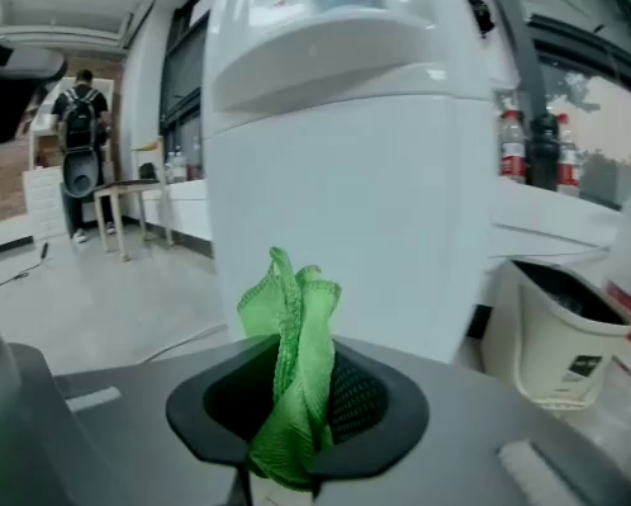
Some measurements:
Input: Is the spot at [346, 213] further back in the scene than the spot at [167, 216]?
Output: No
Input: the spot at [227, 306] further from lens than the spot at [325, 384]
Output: Yes
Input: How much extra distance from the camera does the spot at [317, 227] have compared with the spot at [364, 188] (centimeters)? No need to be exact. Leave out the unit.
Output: 3
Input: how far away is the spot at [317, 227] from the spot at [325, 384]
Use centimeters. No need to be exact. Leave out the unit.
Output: 12
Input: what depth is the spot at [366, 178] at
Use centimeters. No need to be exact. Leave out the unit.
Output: 13
